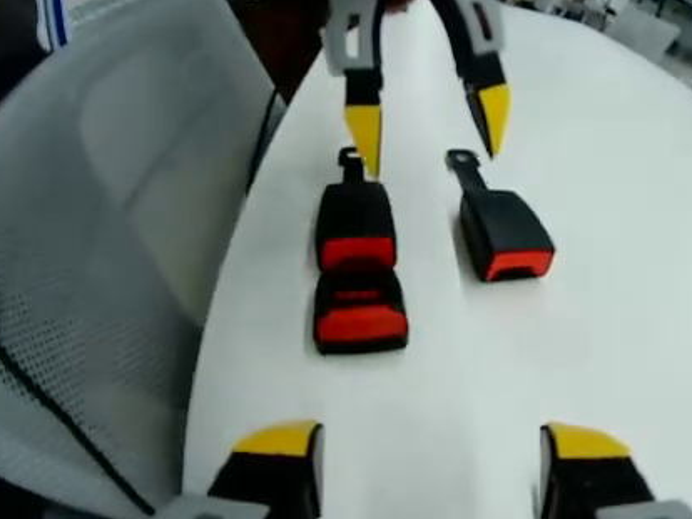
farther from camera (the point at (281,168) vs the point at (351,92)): The point at (281,168)
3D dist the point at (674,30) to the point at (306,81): 1620 mm
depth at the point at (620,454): 60 mm
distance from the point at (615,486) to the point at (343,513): 126 mm
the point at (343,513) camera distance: 136 mm
